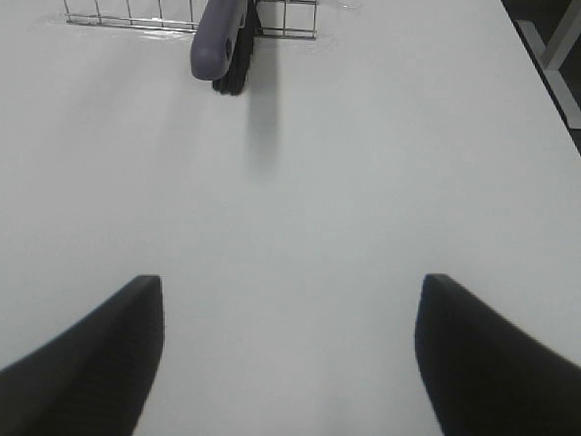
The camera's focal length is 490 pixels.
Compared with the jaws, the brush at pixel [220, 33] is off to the left.
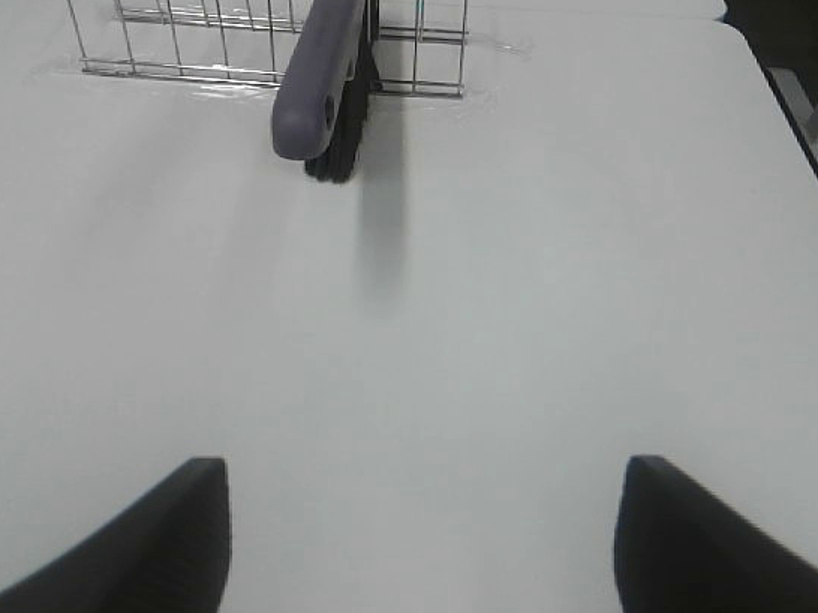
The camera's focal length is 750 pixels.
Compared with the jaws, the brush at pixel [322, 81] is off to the left.
